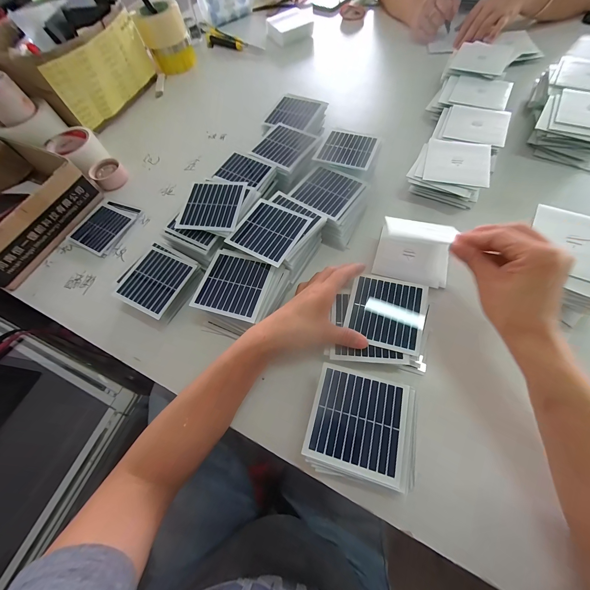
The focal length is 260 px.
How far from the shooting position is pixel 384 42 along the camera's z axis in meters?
0.736

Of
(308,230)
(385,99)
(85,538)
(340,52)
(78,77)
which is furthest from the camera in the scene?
(340,52)

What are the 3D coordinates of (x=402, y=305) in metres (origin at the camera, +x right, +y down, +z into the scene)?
(0.132, 0.013, 0.318)

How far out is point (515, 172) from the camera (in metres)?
0.449

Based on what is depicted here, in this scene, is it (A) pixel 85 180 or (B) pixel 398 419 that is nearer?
(B) pixel 398 419

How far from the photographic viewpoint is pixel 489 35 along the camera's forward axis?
1.856 ft

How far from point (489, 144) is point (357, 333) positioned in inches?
14.92

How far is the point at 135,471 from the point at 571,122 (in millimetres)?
738

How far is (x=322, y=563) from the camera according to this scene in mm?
370

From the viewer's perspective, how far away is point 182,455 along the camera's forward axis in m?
0.256

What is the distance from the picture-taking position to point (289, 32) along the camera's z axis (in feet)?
2.223

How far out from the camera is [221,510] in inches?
15.39

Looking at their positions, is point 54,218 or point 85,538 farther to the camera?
point 54,218

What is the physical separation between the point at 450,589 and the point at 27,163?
1.506 m

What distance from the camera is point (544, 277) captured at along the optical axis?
0.712 feet

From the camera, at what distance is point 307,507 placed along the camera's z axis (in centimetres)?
42.9

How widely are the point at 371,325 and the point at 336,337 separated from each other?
0.168 ft

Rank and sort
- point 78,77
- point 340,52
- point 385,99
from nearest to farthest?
point 78,77, point 385,99, point 340,52

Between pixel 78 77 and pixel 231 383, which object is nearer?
pixel 231 383

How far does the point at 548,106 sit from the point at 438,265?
346 millimetres

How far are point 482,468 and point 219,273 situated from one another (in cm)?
38.0

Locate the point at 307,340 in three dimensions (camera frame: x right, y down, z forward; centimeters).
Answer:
(1.3, 5.0, 28.7)

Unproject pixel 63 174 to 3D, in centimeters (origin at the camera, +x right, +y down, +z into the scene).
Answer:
(-38.2, -19.8, 42.8)
